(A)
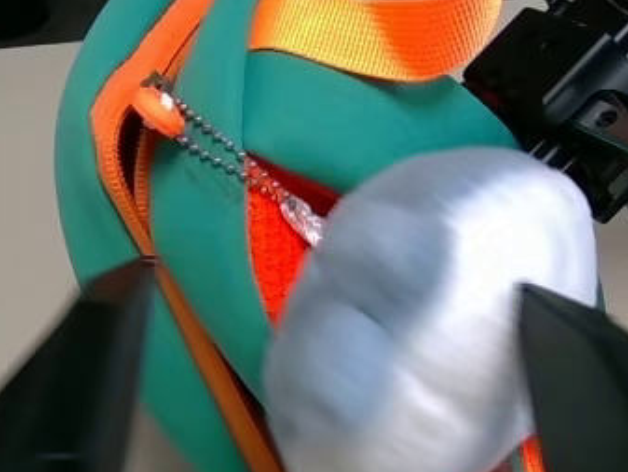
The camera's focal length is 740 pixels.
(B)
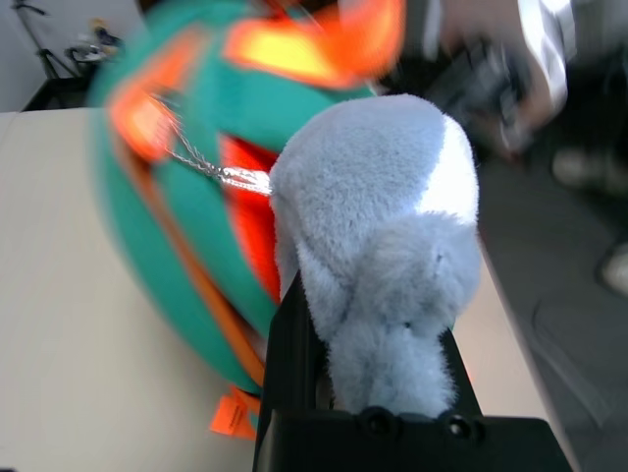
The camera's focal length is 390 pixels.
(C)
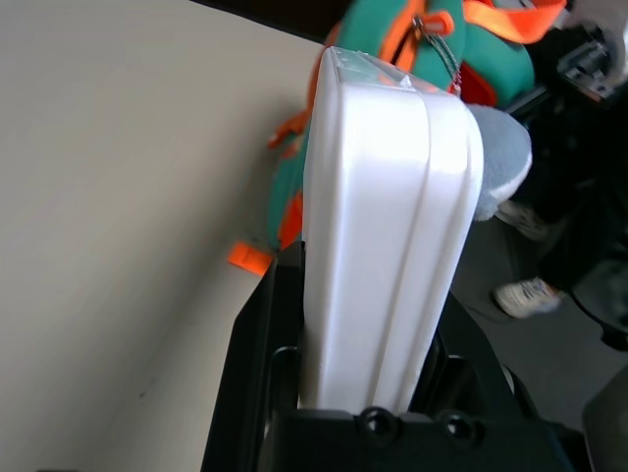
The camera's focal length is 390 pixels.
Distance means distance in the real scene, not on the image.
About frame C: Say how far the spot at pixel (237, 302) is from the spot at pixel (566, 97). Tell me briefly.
approx 326 mm
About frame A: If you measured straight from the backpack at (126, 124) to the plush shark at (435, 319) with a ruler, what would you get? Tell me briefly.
93 mm or so.
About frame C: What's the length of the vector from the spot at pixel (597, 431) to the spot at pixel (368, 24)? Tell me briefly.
Best guess: 418 mm.
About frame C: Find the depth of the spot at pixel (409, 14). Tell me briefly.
Its depth is about 222 mm.
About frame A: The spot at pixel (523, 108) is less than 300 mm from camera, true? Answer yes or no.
yes
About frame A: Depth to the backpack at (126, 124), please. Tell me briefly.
Approximately 175 mm.
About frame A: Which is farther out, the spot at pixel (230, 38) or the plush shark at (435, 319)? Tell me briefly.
The spot at pixel (230, 38), I'd say.
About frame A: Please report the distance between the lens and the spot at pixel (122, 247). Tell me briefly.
I'd estimate 178 mm.
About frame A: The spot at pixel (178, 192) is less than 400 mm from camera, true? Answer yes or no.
yes
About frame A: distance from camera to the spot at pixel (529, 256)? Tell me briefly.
About 127 mm.
